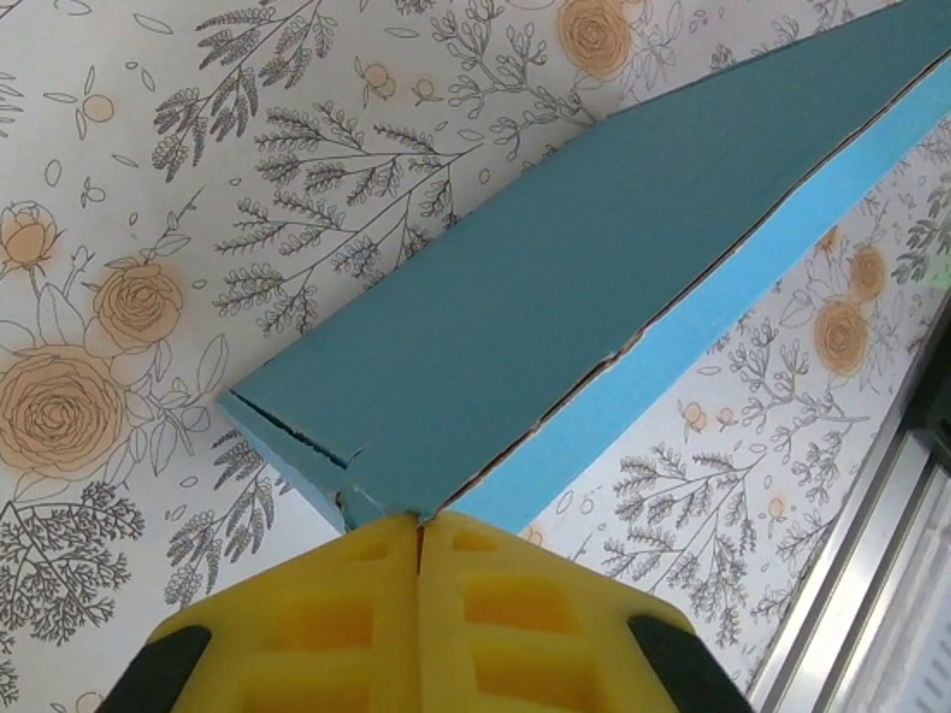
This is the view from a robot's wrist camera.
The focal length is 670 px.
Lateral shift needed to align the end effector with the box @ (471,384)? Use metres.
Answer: Right by 0.010 m
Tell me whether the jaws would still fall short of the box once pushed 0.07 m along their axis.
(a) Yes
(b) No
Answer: b
